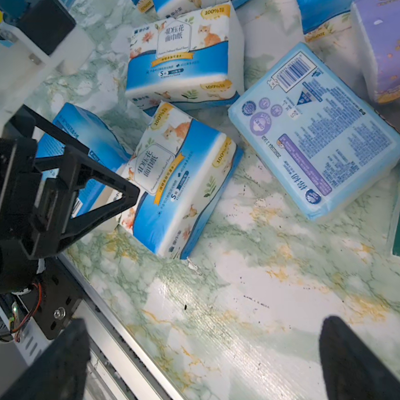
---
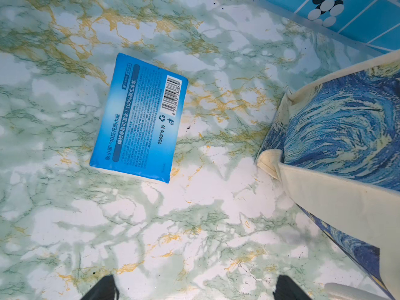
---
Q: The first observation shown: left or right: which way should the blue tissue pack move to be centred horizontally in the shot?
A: Left
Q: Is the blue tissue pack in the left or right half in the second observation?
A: Left
